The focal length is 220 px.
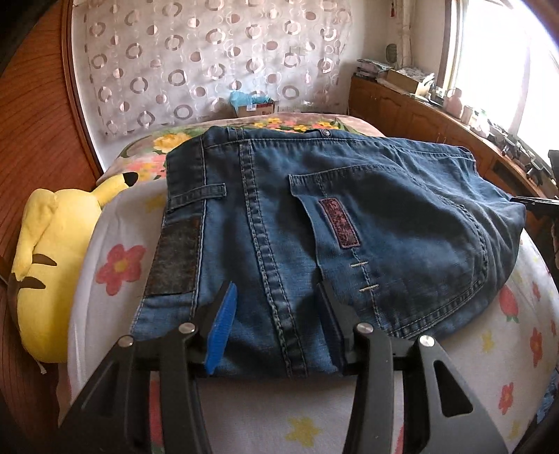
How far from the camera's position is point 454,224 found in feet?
0.430

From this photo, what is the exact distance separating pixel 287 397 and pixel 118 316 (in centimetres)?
13.0

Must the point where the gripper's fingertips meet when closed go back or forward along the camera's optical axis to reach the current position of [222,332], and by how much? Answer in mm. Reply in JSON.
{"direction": "back", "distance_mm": 47}

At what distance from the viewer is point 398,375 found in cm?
9.8

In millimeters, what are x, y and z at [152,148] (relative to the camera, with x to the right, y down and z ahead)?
(-586, -389, 831)

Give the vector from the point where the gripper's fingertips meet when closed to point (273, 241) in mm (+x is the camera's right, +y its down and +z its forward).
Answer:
(-3, -28, 16)

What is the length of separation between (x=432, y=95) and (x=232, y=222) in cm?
195.2

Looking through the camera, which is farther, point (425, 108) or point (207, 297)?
point (425, 108)

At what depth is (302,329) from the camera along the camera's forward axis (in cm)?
10.5

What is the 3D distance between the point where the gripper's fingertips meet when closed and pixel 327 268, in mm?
34

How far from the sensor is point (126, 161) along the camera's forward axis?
0.728m

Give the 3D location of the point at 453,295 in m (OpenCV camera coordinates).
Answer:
(0.120, 0.044, 0.104)

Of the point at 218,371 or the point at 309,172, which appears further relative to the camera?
the point at 309,172

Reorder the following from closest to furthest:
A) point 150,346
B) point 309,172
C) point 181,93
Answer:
1. point 150,346
2. point 309,172
3. point 181,93

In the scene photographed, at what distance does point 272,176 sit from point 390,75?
1.882 metres

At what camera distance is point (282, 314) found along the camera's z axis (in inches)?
4.32

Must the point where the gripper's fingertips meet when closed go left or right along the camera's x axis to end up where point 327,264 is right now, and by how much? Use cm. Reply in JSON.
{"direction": "right", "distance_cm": 3.3}

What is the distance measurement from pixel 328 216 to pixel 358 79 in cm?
212.7

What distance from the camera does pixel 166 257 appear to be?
0.468ft

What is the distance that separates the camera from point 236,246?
0.473ft

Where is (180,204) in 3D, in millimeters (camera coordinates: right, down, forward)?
(-85, -24, 174)

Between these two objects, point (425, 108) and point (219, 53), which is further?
point (219, 53)

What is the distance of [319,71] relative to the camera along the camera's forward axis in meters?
1.487

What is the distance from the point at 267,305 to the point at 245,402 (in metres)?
0.062

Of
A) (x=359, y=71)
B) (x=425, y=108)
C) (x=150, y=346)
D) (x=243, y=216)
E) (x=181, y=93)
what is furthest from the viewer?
(x=359, y=71)

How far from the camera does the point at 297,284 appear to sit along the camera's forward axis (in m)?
0.124

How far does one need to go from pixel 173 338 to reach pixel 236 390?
6.5cm
